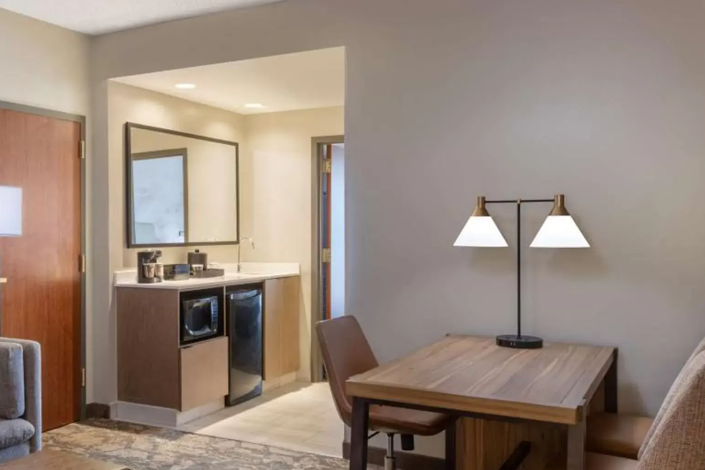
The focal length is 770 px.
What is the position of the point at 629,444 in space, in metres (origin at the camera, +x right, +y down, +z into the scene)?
(1.02, 0.79, 3.02)

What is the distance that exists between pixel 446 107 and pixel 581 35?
67cm

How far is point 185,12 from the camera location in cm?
464

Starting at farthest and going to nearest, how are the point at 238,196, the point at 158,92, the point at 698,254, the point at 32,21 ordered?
the point at 238,196
the point at 158,92
the point at 32,21
the point at 698,254

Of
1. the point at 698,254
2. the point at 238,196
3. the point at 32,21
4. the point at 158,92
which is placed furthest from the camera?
the point at 238,196

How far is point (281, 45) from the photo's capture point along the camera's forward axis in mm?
4494

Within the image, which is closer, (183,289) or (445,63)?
(445,63)

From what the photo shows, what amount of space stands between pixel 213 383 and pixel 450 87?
2.50 metres

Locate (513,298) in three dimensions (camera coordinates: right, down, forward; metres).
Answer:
(0.77, 0.32, 3.91)

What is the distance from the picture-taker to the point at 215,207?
6169mm

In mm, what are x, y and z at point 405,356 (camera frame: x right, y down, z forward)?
(227, 543, 3451)

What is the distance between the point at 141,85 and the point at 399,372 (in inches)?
130

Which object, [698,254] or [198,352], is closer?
[698,254]

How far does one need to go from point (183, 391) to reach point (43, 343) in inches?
37.1

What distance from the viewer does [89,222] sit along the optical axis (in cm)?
500

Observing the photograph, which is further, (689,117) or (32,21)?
(32,21)

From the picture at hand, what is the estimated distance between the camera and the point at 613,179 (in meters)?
3.78

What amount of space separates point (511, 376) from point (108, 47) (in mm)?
3510

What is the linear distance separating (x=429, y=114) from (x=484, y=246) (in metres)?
0.78

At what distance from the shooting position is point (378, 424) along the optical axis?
3.24m

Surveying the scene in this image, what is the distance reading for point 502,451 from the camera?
3.86 metres

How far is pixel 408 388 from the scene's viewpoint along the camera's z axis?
2534 mm

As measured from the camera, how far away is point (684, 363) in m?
3.61
